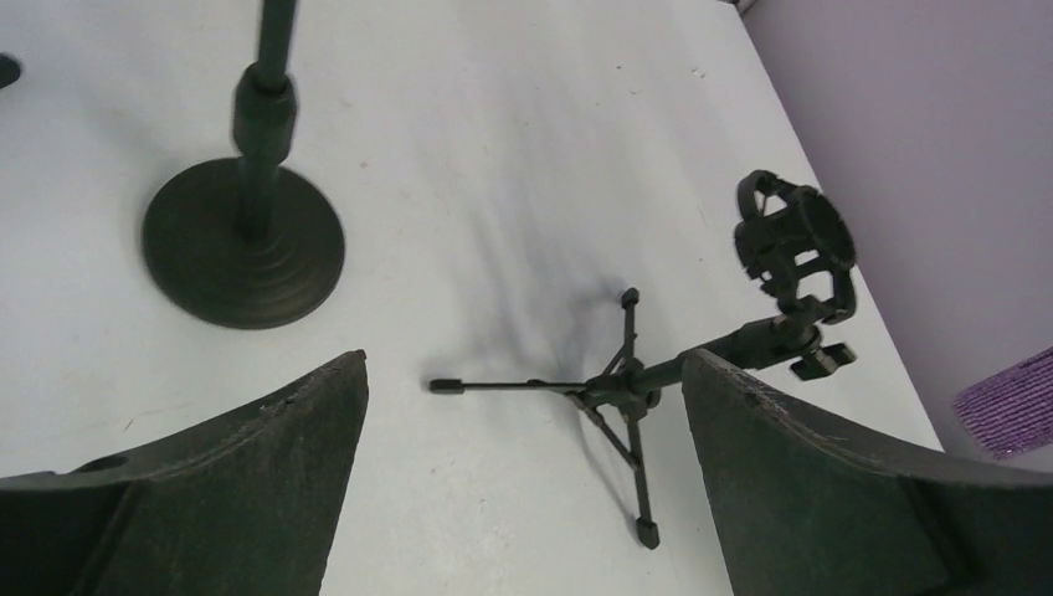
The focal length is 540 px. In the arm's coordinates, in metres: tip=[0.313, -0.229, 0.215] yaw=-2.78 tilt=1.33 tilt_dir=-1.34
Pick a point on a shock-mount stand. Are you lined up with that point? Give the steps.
Shock-mount stand: pixel (802, 229)
Spot straight below the gripper: (366, 458)
Gap right in the image ~ 0.168 m
Gap up in the image ~ 0.100 m
Image right, in the arm's axes = (cos(yaw), sin(yaw)) = (cos(-2.78), sin(-2.78)) = (-0.935, -0.354)
Image up, in the arm's axes = (-sin(yaw), cos(yaw)) = (0.354, -0.935)
Move = gap right * image right + gap up * image up = 0.168 * (-0.935, -0.354) + 0.100 * (0.354, -0.935) = (-0.122, -0.153) m
Goal = tip + move = (0.313, -0.229) + (-0.122, -0.153) = (0.191, -0.382) m
Distance to move = sqrt((-0.122)**2 + (-0.153)**2) = 0.196 m
Lined up (within 0.02 m)? 0.196 >= 0.02, so no
